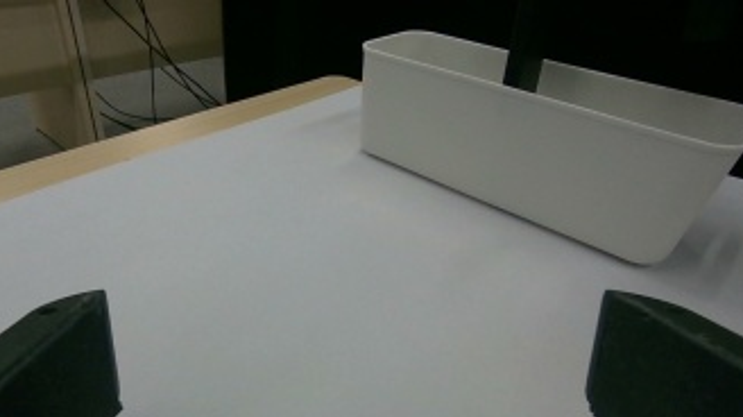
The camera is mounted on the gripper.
**Question:** Camera-to-bin range, in millimetres?
**Answer:** About 346 millimetres.

**Question:** What would a ruler say the bin is, lengthwise, in millimetres?
**Answer:** About 259 millimetres.

